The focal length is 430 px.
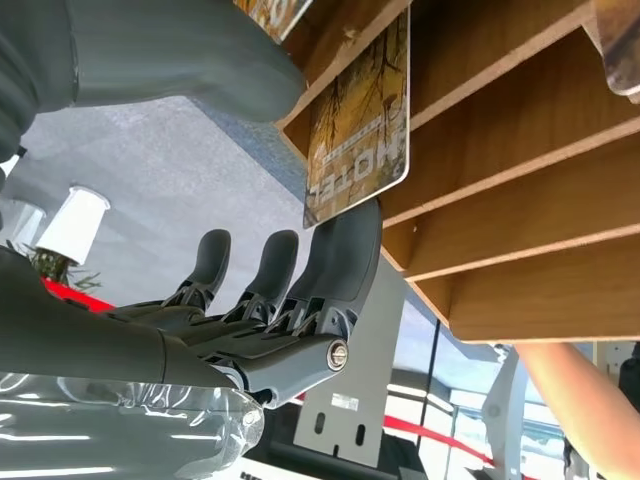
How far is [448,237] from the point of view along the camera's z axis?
0.150m

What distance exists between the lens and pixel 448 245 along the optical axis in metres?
0.148

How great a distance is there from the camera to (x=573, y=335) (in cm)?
12.9

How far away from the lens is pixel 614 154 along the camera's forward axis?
0.113 metres

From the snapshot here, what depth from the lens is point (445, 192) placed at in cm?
12.5

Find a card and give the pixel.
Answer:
(357, 125)

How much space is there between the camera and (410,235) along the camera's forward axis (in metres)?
0.165

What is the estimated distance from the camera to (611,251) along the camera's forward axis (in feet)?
0.428
